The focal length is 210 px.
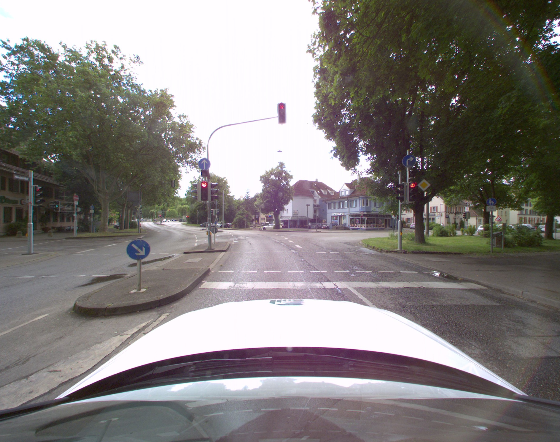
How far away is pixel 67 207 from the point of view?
2764 cm

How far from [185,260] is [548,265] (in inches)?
535

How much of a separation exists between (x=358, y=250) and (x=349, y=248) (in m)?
0.76

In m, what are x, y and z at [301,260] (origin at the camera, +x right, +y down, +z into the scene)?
(0.68, 1.54, 8.11)

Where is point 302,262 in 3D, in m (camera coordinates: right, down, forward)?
(0.66, 1.53, 7.51)

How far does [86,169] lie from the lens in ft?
86.6

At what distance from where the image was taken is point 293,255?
366 inches

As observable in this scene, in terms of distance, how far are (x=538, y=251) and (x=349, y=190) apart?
36.9m

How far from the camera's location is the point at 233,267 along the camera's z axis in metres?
6.85

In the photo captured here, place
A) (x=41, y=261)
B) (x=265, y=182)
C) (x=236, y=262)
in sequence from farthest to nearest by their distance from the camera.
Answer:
1. (x=265, y=182)
2. (x=41, y=261)
3. (x=236, y=262)

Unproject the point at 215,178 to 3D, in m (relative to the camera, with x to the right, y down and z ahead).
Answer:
(-23.59, -13.94, 72.00)

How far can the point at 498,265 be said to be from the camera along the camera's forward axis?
754 cm

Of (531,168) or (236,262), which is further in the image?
(531,168)

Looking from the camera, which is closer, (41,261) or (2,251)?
(41,261)

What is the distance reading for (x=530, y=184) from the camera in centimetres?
1544

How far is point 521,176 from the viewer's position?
57.9 ft

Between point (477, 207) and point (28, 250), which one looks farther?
point (477, 207)

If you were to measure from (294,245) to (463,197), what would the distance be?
22.1m

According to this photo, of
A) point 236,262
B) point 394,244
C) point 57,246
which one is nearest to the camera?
point 236,262

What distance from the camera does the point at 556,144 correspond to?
807cm

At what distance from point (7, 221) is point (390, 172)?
36.0 meters

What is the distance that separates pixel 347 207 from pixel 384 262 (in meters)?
41.6

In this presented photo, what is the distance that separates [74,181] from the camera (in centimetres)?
2577
